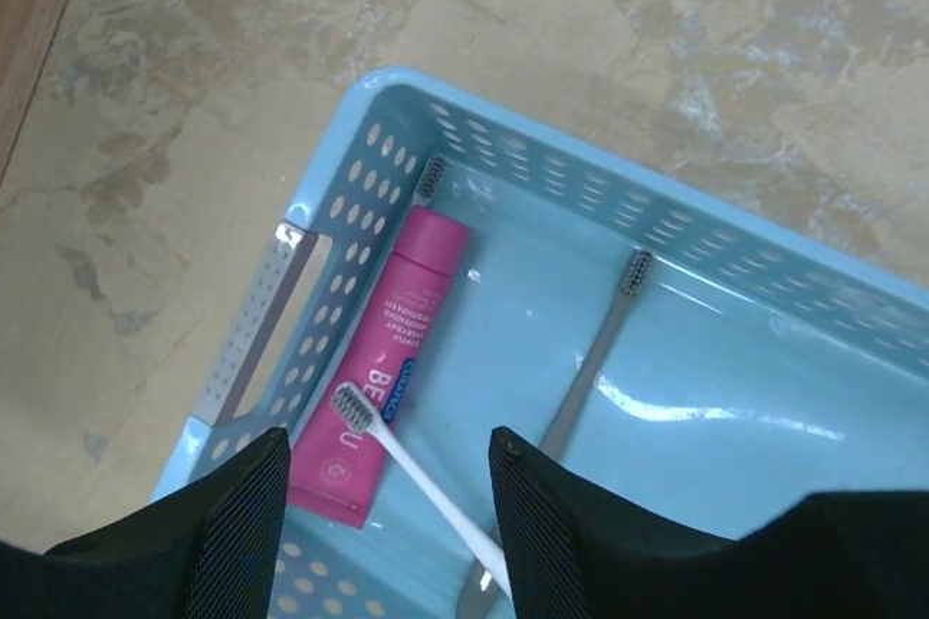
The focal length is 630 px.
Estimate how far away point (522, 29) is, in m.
0.286
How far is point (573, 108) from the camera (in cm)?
28.0
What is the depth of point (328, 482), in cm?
28.7
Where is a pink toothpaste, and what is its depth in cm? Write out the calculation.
Location: (335, 454)
Edge pixels: (319, 513), (428, 210)
Size in the image = sqrt((428 - 319)^2 + (513 - 210)^2) = 322 px
Real size ≈ 14.9 cm
Distance = focal length * real size / size in the image = 630 * 14.9 / 322 = 29.2 cm
